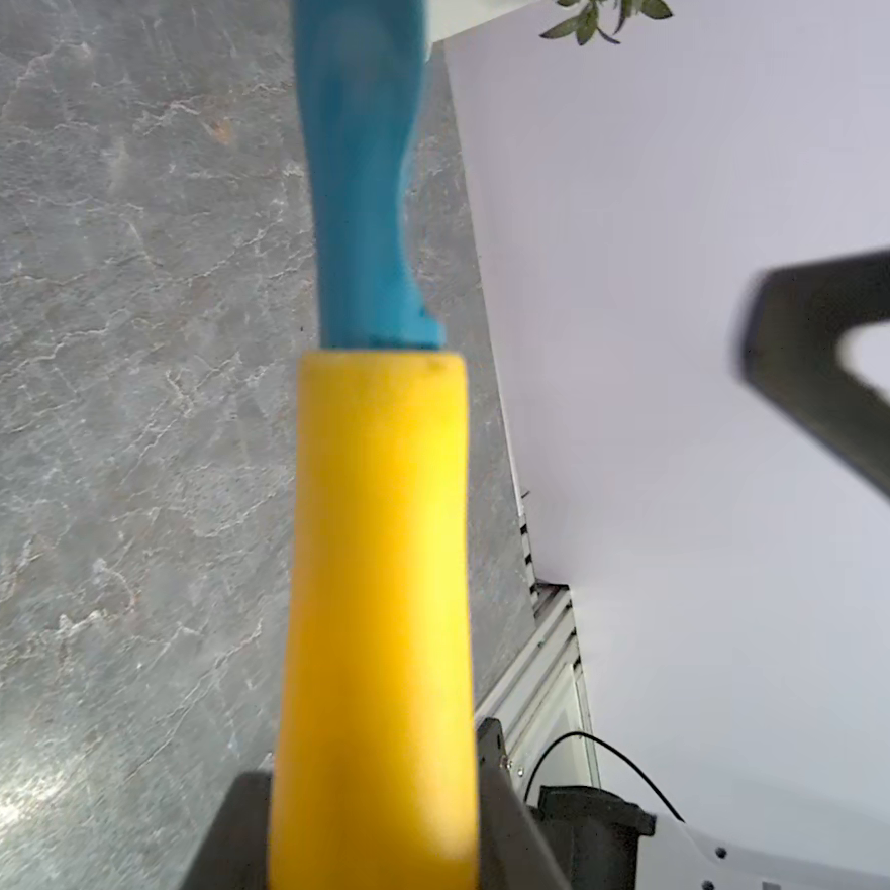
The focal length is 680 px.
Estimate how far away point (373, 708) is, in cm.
6.5
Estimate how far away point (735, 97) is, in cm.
52.5
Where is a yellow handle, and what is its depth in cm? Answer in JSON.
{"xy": [375, 794], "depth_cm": 6.4}
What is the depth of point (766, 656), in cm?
62.5
